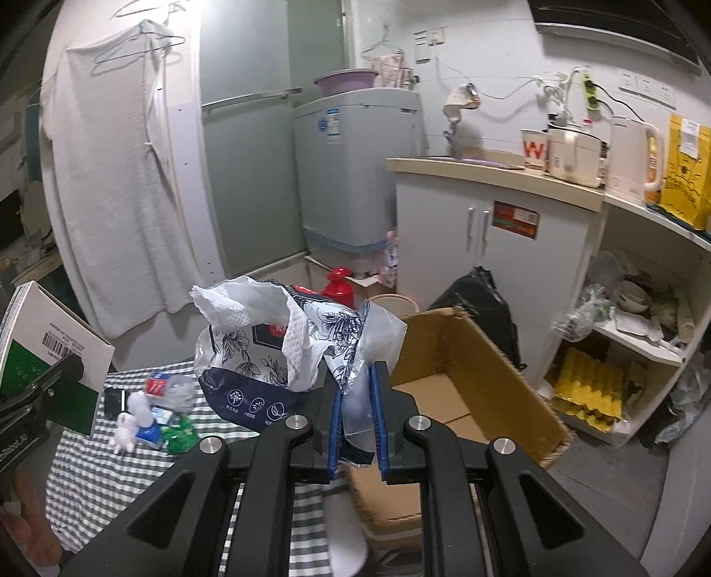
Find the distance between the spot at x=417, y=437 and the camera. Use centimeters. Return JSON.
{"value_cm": 7.0}

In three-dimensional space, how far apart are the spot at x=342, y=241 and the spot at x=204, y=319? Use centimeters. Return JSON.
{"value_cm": 77.8}

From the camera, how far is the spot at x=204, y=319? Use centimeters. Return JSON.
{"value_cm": 123.7}

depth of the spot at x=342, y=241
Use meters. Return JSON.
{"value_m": 1.174}

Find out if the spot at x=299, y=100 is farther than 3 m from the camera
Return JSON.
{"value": false}

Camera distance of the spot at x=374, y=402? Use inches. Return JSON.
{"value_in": 3.7}

